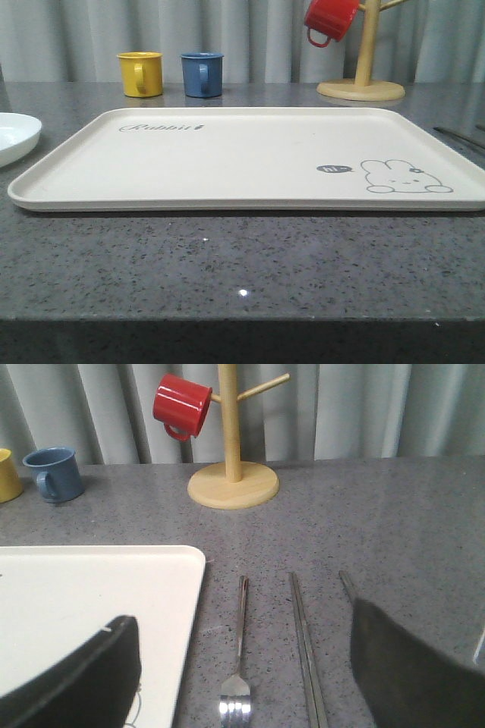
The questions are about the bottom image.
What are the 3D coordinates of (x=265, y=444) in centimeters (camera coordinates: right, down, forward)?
(4.7, -17.0, 68.3)

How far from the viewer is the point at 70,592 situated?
418 mm

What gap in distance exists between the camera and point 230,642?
13.92 inches

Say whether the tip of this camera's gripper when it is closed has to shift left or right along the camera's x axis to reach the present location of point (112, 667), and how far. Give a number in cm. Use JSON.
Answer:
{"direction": "left", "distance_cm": 3.5}

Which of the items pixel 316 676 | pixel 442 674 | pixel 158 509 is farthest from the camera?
pixel 158 509

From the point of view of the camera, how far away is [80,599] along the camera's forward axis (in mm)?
406

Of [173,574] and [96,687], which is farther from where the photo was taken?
[173,574]

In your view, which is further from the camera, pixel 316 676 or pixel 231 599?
pixel 231 599

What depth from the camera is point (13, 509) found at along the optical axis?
58.2cm

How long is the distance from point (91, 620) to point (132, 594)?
49 millimetres

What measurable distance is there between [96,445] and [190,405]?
296 millimetres

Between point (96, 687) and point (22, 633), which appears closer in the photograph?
point (96, 687)

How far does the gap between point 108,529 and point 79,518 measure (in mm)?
61

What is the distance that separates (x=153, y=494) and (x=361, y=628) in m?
0.53

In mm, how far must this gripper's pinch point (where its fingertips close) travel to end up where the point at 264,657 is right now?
236

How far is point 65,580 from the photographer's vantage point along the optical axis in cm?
43.2

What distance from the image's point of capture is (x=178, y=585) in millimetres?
418

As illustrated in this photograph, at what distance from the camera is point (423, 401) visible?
2.075ft

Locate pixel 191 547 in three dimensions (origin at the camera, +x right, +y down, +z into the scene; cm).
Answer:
(-5.9, 1.2, 45.4)

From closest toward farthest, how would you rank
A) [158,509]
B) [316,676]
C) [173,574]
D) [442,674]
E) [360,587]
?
1. [442,674]
2. [316,676]
3. [360,587]
4. [173,574]
5. [158,509]

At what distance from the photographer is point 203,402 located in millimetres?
508

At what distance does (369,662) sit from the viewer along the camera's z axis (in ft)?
0.34

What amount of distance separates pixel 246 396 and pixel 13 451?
493 mm

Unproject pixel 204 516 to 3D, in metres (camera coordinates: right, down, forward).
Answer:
(-0.051, -0.031, 0.540)

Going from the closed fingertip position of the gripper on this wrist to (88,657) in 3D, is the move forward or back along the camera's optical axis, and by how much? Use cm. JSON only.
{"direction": "back", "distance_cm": 3.0}

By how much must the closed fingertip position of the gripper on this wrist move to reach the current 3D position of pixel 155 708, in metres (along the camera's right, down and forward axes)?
(-0.071, 0.105, 0.185)

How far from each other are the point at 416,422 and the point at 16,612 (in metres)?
0.66
